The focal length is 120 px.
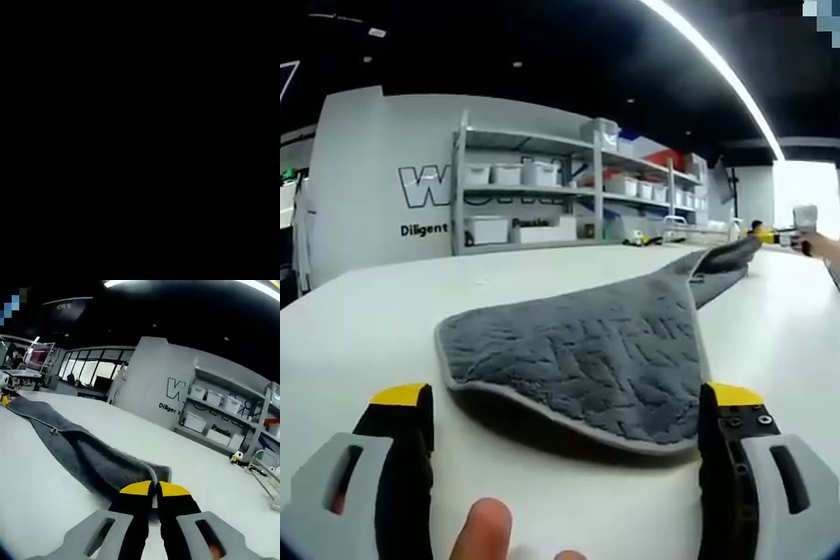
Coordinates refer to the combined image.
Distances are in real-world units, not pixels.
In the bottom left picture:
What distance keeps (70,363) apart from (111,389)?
5.013 metres

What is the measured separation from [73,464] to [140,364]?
310.2cm

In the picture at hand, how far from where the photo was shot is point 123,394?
313.3 cm

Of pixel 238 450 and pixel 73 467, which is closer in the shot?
pixel 73 467

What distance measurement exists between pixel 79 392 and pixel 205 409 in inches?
105.81

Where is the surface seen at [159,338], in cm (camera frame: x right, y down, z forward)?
(46.7, -216.3, 270.2)

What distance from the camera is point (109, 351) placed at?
4.294 metres

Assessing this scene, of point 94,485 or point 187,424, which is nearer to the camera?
point 94,485

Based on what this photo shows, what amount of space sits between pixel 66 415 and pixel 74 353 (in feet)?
23.549

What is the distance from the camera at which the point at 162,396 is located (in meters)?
2.819

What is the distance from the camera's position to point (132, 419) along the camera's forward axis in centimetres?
93.8

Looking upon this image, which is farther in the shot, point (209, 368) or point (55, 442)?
point (209, 368)

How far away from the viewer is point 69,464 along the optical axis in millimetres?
219

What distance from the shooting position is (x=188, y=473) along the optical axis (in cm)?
36.1

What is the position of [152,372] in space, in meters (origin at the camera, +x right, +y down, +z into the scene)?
(0.287, -1.148, 2.858)

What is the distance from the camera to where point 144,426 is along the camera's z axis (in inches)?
33.27

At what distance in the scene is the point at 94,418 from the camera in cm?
61.4
